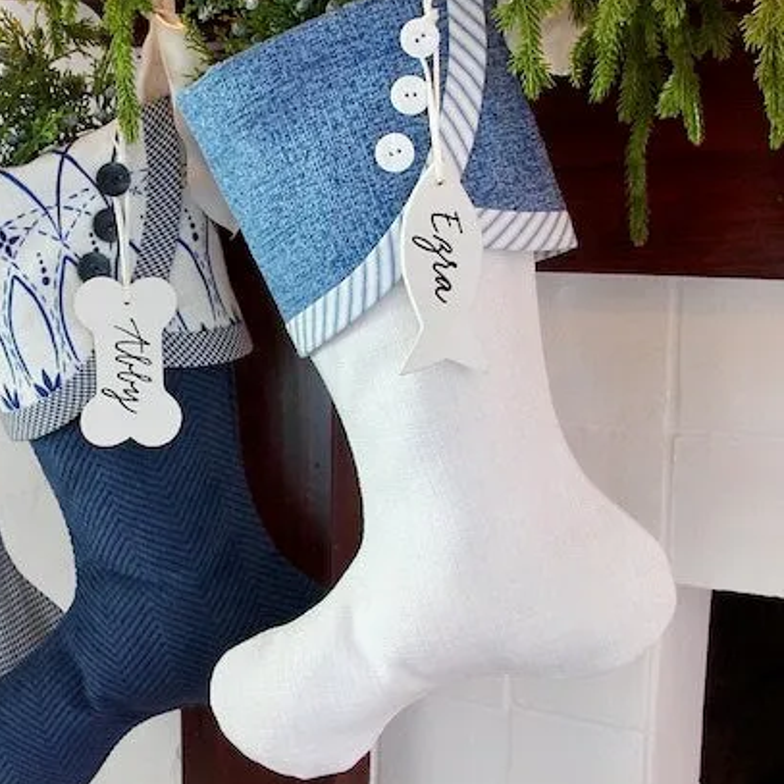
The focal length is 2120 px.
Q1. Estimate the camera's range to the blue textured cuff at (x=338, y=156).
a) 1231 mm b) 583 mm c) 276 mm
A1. a

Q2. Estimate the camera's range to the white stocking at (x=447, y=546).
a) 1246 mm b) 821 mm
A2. a

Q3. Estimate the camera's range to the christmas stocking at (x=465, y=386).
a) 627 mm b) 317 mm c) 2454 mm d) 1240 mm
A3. d

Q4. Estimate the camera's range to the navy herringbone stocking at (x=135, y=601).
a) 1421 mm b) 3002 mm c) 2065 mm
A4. a

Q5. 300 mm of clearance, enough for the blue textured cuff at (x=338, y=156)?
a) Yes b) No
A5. a

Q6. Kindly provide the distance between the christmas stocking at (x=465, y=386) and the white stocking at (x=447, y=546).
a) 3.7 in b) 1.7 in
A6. a

